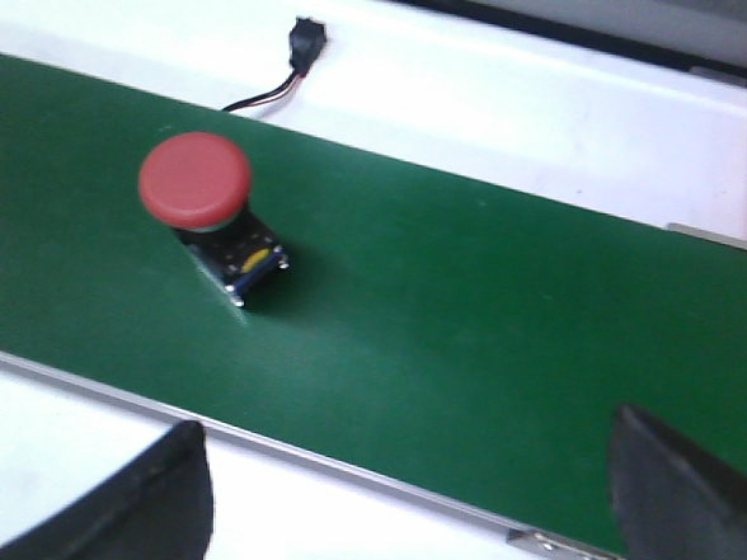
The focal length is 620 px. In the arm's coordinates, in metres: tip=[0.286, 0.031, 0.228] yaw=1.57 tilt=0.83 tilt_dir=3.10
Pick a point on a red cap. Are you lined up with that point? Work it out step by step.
Red cap: at (196, 174)
Going straight down, the gripper lands at: (400, 552)
Offset right in the picture ≈ -0.071 m
Offset up in the picture ≈ 0.110 m
Picture right, in the arm's axes = (cos(yaw), sin(yaw)) = (cos(1.57), sin(1.57)) = (0.001, 1.000)
Picture up, in the arm's axes = (-sin(yaw), cos(yaw)) = (-1.000, 0.001)
Move = offset right × picture right + offset up × picture up = -0.071 × (0.001, 1.000) + 0.110 × (-1.000, 0.001) = (-0.110, -0.071) m
Target = tip + move = (0.286, 0.031) + (-0.110, -0.071) = (0.176, -0.040) m
Length of the move = √((-0.110)² + (-0.071)²) = 0.131 m
Lined up (within 0.02 m)? 0.131 ≥ 0.02, so no
